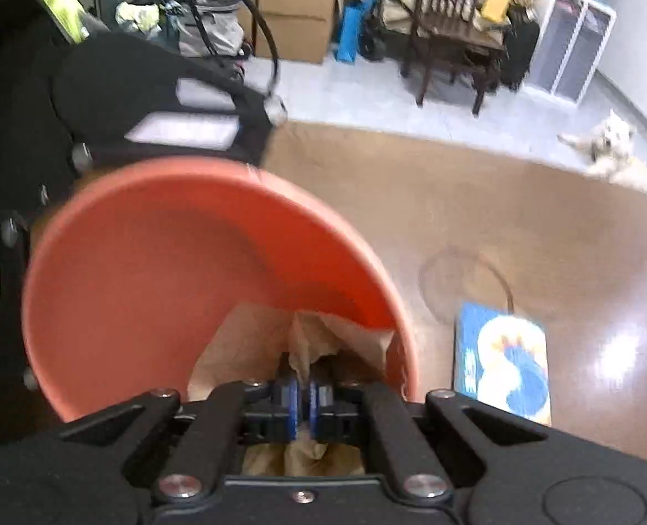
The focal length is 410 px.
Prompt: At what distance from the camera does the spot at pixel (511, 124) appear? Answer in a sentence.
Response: From the lens, the spot at pixel (511, 124) is about 2255 millimeters away.

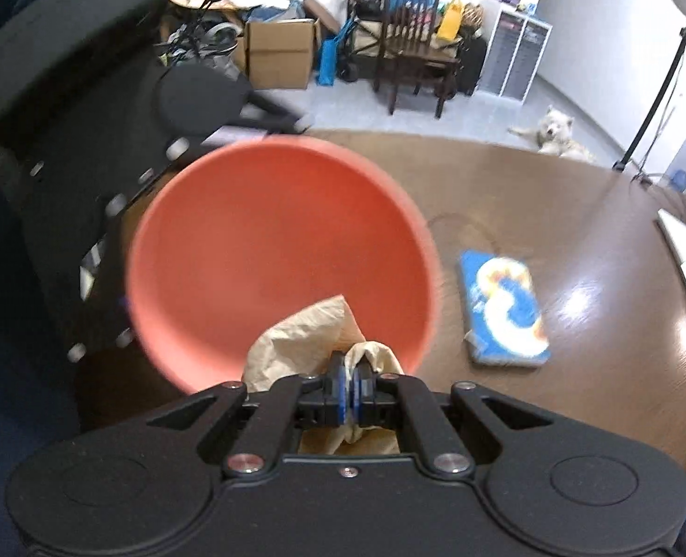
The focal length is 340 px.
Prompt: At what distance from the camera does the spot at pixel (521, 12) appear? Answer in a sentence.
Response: From the lens, the spot at pixel (521, 12) is about 2001 millimeters away.

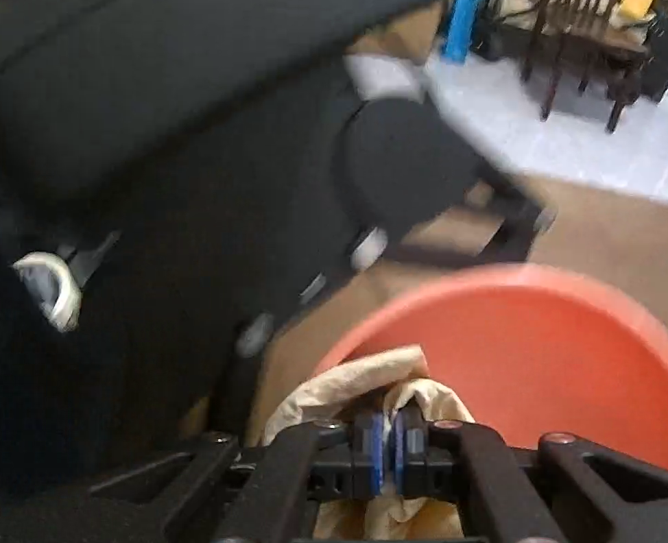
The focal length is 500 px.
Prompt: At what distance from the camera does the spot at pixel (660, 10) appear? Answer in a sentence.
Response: From the lens, the spot at pixel (660, 10) is about 2090 millimeters away.

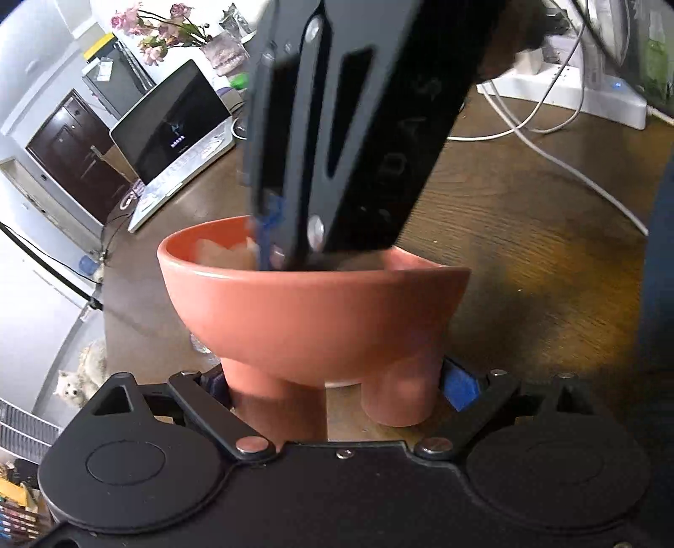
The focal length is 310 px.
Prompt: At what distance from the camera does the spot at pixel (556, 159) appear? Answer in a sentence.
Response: From the lens, the spot at pixel (556, 159) is about 213 millimeters away.

